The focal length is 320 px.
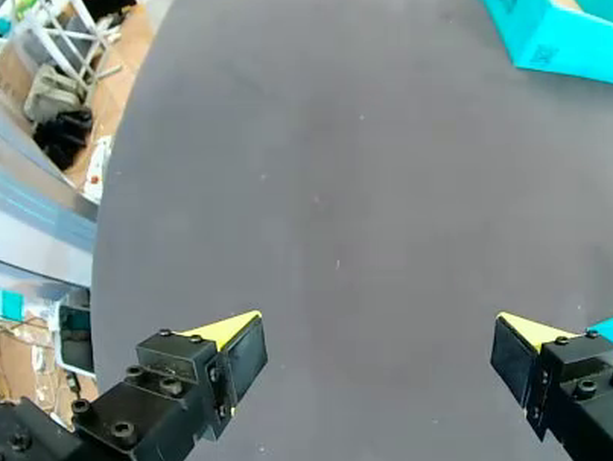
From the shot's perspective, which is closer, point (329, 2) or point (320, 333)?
point (320, 333)

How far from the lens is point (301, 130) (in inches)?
15.34

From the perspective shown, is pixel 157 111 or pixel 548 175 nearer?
pixel 548 175

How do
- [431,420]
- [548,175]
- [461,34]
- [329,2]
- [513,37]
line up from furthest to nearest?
[329,2] > [461,34] > [513,37] > [548,175] > [431,420]

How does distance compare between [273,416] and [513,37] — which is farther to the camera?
[513,37]

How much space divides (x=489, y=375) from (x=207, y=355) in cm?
32.5

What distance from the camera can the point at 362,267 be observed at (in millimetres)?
336

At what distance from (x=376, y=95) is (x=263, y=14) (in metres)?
0.275

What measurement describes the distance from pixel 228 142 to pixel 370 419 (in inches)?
14.43

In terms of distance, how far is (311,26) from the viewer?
443 mm

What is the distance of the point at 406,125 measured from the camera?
372mm

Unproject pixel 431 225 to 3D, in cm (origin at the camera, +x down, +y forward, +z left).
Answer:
(-0.4, 33.6, -13.7)

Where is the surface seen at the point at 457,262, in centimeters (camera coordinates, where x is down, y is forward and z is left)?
(3.7, 32.1, -16.2)

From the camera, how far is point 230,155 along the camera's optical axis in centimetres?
39.3

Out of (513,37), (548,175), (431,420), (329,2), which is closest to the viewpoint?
(431,420)

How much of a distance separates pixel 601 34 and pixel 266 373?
0.650 m

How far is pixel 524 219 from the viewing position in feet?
1.050

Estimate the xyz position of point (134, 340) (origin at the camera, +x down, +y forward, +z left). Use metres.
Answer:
(0.139, 0.349, 0.224)

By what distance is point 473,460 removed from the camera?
0.848 ft

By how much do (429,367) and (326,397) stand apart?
0.371 ft

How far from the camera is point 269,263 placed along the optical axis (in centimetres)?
35.0

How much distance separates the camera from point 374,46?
415 millimetres

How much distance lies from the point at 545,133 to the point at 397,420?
1.390 feet
